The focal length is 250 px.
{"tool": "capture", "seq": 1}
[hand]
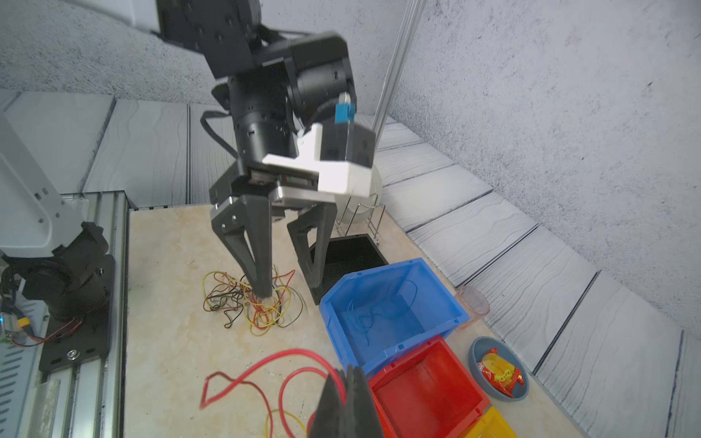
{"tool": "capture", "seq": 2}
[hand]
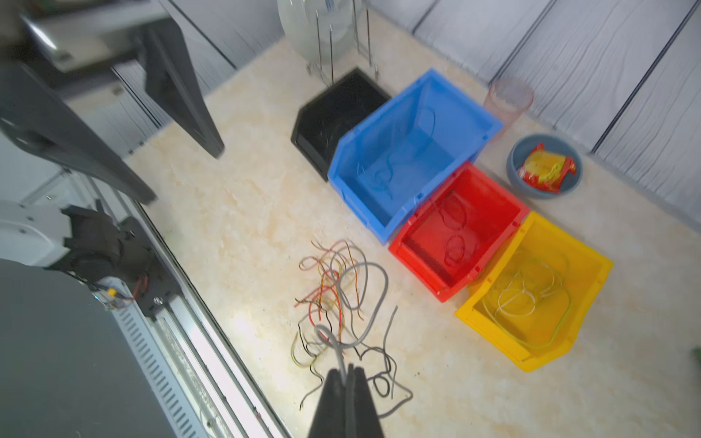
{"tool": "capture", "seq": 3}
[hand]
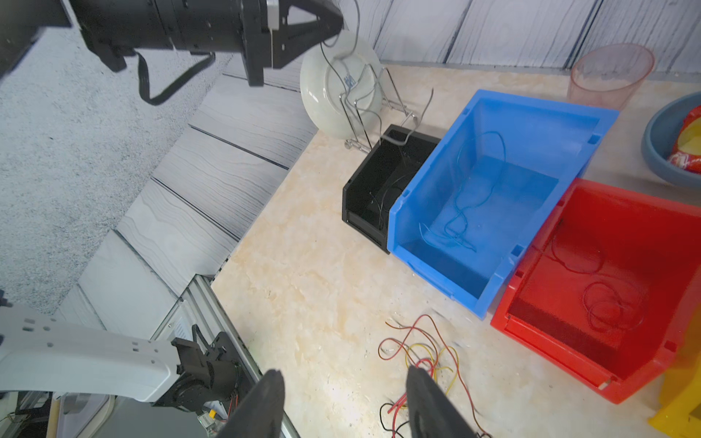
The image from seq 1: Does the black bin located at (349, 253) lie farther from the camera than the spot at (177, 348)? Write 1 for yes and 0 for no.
1

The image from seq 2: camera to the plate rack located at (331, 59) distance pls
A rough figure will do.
51 centimeters.

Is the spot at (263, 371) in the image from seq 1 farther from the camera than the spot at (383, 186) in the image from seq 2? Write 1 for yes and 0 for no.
0

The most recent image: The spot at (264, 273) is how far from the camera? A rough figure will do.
56 centimeters.

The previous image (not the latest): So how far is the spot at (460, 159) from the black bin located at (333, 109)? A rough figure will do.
27 centimeters.

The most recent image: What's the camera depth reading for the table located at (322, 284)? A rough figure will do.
47 centimeters.

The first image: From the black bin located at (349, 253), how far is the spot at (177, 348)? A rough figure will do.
38 centimeters.

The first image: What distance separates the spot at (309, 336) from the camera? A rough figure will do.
47 centimeters.

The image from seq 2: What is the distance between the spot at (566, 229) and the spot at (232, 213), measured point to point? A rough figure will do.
62 centimeters.

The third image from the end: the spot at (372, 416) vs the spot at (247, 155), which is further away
The spot at (247, 155).

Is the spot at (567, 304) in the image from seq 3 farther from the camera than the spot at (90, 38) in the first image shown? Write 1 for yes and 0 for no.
0

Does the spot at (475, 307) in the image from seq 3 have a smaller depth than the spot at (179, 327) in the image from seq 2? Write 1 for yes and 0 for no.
1

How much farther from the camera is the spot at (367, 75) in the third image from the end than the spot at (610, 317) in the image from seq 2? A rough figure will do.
33 centimeters.

